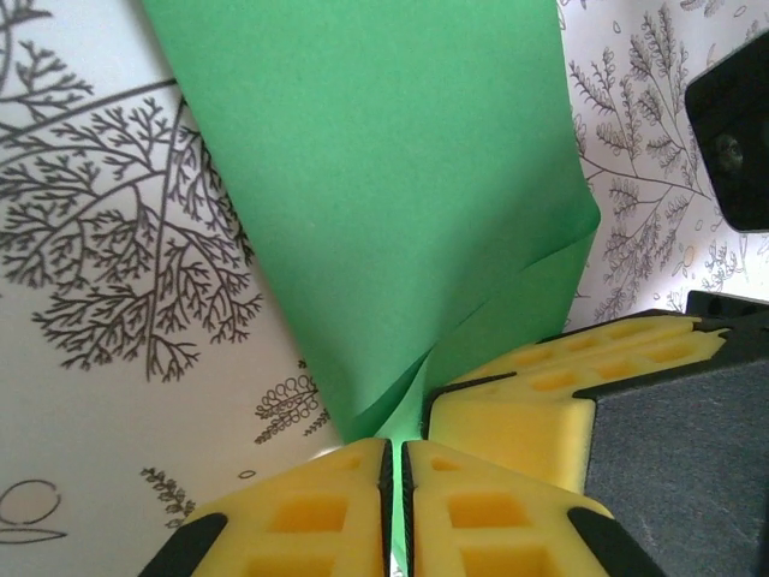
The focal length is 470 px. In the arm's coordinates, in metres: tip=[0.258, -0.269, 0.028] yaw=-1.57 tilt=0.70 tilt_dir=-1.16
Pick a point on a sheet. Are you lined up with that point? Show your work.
Sheet: pixel (385, 179)
Where the gripper would land, going straight down: (362, 436)
Error right in the image ≈ 0.006 m
Error up in the image ≈ 0.055 m
Image right, in the arm's axes = (cos(yaw), sin(yaw)) = (cos(-1.57), sin(-1.57)) = (0.001, -1.000)
Image up, in the arm's axes = (-sin(yaw), cos(yaw)) = (1.000, 0.001)
Move = error right × image right + error up × image up = 0.006 × (0.001, -1.000) + 0.055 × (1.000, 0.001) = (0.055, -0.006) m
Goal = tip + move = (0.258, -0.269) + (0.055, -0.006) = (0.313, -0.275) m
Length of the move = √(0.055² + (-0.006)²) = 0.055 m
Lined up (within 0.02 m)? 0.055 ≥ 0.02, so no
